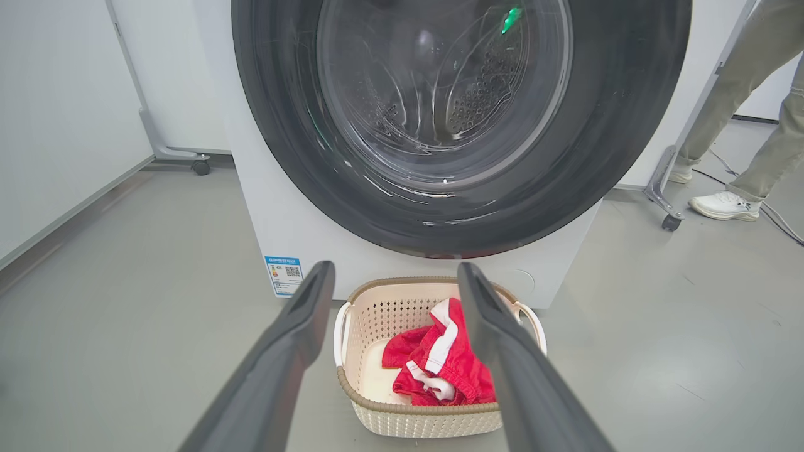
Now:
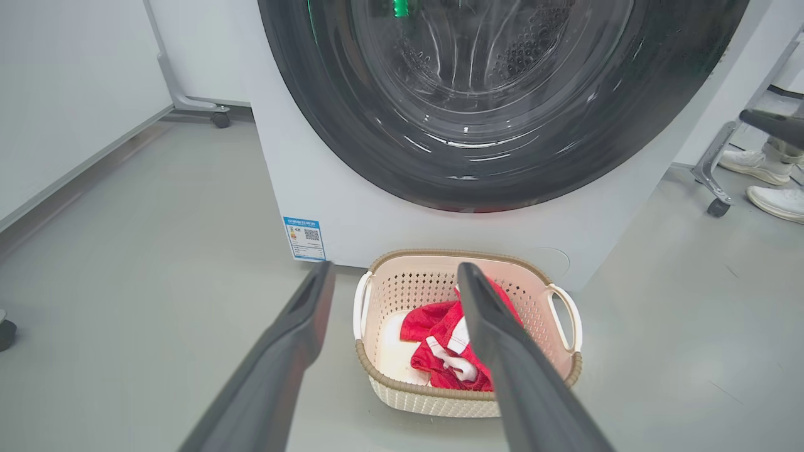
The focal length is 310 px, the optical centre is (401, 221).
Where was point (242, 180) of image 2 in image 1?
[223, 224]
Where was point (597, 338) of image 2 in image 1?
[568, 351]
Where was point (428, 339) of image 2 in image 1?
[408, 363]
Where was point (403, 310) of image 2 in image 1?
[384, 338]
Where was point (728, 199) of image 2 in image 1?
[678, 215]
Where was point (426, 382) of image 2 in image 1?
[409, 404]
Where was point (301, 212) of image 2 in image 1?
[281, 252]
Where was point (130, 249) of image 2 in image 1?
[111, 298]
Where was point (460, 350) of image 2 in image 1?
[437, 370]
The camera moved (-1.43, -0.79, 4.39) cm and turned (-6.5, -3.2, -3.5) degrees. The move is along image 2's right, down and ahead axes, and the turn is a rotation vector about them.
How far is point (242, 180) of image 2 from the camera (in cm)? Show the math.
Same point in image 1: (223, 224)
Lens distortion: small
Without the rotation = (223, 224) rotated by (6.5, 3.2, 3.5) degrees = (245, 179)
Parallax in x = 245 − 242 = 3 px, too small to triangulate
Depth by eye ≈ 84.8 cm
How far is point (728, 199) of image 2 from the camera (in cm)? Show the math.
Same point in image 1: (678, 215)
Lens distortion: too large to triangulate
Depth by eye ≈ 85.6 cm
